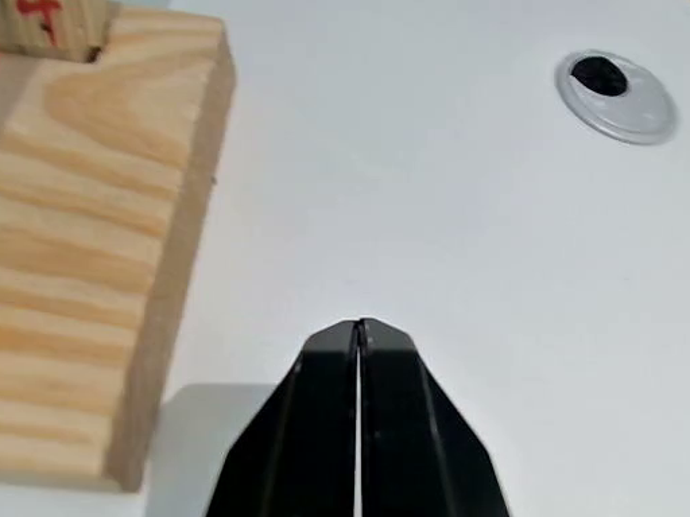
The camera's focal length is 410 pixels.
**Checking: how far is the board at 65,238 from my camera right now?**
Looks like 0.111 metres.

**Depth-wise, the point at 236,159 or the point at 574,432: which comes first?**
The point at 574,432 is in front.

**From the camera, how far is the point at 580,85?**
0.193 metres, roughly.

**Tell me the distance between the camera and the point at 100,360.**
Its depth is about 0.096 metres.

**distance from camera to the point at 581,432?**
That's 0.113 metres.

